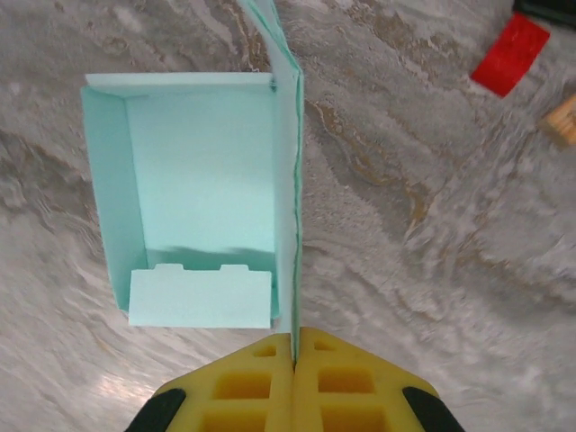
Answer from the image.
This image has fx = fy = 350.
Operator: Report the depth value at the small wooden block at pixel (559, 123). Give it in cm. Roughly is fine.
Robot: About 27cm
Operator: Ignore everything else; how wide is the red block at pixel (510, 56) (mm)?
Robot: About 32mm
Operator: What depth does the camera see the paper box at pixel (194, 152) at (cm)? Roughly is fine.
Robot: About 24cm
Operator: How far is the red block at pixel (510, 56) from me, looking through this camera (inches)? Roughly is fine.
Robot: About 11in
